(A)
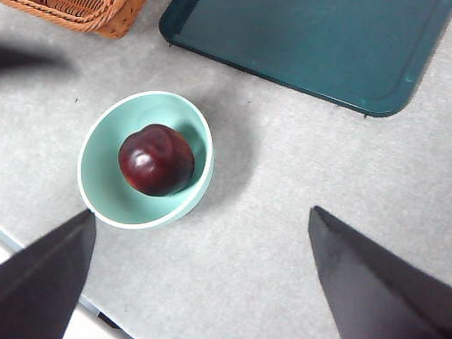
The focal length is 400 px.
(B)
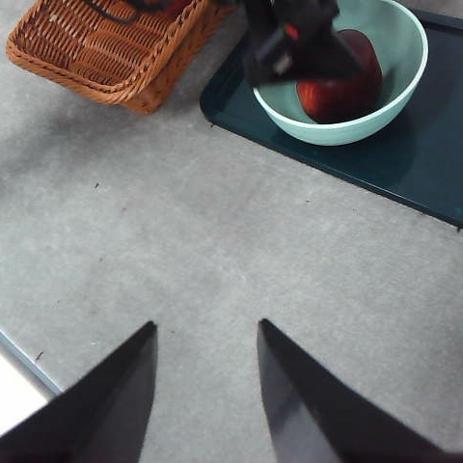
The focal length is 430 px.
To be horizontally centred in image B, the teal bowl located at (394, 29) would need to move left.
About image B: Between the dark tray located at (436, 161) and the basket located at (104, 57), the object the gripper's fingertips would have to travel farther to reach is the basket.
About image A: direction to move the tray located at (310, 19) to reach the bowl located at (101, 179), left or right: left
